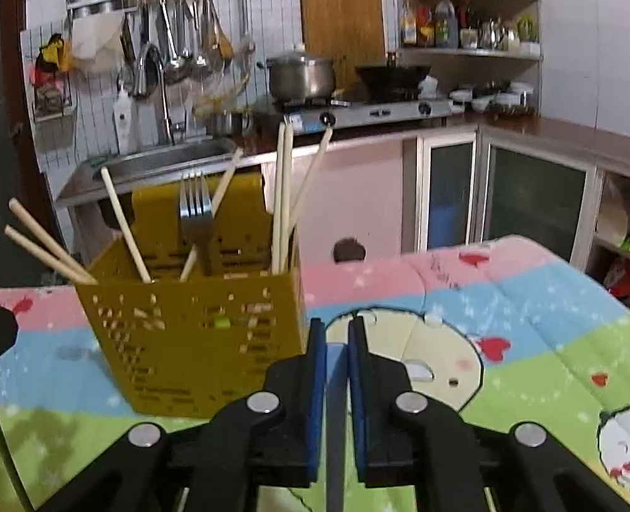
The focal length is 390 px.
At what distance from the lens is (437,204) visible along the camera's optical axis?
1472 millimetres

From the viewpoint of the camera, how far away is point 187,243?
29.0cm

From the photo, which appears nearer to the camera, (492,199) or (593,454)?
(593,454)

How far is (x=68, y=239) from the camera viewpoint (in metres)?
1.42

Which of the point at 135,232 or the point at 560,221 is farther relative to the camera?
the point at 560,221

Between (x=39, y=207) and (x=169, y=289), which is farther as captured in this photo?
(x=39, y=207)

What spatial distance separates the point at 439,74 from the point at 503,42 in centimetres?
43.2

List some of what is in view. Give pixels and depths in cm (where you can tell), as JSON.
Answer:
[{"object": "fork", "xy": [195, 208], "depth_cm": 26.9}, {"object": "caddy", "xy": [189, 342], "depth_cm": 24.1}, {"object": "thin grey metal utensil handle", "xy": [335, 506]}]

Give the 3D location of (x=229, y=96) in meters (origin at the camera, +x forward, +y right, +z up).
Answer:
(1.451, -0.356, 0.639)

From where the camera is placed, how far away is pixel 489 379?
271 mm

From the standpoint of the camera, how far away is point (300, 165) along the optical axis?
117.4 centimetres

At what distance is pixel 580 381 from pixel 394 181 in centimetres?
121.7

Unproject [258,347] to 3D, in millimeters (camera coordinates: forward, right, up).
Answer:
(243, -36, -59)

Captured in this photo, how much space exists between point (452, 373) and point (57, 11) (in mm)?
1686

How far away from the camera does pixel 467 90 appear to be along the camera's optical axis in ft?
5.88

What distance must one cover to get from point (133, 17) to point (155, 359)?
1.43m

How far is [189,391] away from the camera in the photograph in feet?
0.87

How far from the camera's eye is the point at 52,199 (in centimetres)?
132.9
